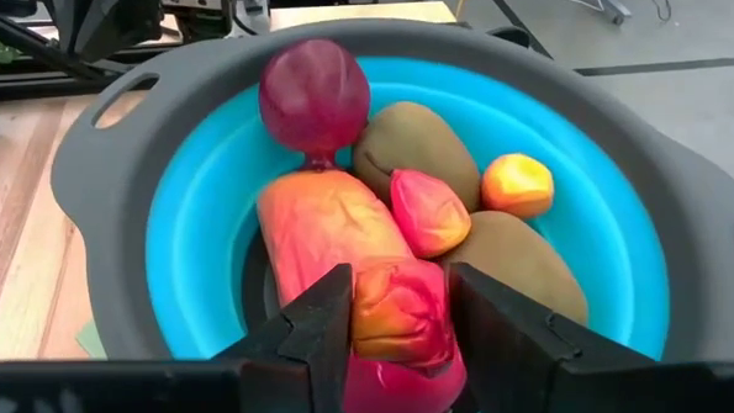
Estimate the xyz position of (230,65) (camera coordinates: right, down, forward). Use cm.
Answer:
(-5.8, -5.9, 16.6)

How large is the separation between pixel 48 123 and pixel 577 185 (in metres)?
0.552

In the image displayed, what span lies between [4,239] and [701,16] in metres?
3.597

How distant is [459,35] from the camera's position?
0.192 m

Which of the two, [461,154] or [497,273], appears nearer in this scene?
[497,273]

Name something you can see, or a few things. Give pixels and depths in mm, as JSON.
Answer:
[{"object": "small orange-red fruit", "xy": [396, 310], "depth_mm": 90}]

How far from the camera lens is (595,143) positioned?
0.572 ft

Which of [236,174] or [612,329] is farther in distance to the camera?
[236,174]

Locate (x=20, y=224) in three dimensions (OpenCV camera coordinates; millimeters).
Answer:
(-334, 18, 374)

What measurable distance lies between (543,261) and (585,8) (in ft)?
10.128

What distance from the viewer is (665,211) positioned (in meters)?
0.143

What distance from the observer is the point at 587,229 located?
0.555 ft

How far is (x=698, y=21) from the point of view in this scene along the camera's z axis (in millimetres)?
2560

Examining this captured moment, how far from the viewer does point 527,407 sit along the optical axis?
0.066 meters

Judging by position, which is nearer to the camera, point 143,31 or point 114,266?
point 114,266

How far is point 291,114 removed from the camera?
16.1 centimetres

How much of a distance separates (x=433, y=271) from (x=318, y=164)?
0.093 metres

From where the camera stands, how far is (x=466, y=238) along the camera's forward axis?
0.154 meters
